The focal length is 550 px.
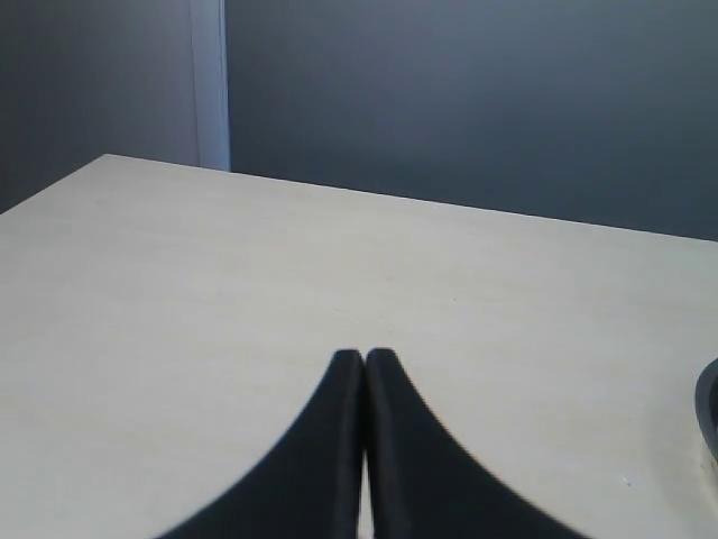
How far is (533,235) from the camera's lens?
2.164 feet

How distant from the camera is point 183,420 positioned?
0.364 m

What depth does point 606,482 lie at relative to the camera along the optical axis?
1.148ft

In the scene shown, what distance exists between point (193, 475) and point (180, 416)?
0.050 metres

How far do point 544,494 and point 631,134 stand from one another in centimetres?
72.6

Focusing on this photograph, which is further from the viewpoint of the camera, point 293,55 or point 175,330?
point 293,55

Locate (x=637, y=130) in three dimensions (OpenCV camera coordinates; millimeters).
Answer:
(449, -182, 893)

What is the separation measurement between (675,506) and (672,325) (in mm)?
218

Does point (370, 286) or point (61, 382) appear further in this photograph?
point (370, 286)

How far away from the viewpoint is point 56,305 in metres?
0.459

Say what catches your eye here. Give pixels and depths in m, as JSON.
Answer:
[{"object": "light vertical strip", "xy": [210, 84], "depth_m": 0.883}, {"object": "steel dish", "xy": [709, 405], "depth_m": 0.343}]

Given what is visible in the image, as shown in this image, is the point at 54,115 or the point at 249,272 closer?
the point at 249,272

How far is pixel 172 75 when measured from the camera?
2.904 ft

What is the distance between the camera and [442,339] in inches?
18.25

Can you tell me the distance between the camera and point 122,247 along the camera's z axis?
1.801ft

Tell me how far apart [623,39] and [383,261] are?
0.559 meters

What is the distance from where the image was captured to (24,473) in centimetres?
32.0

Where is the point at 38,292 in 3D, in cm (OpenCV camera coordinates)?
(-27.0, 4.1, 47.2)
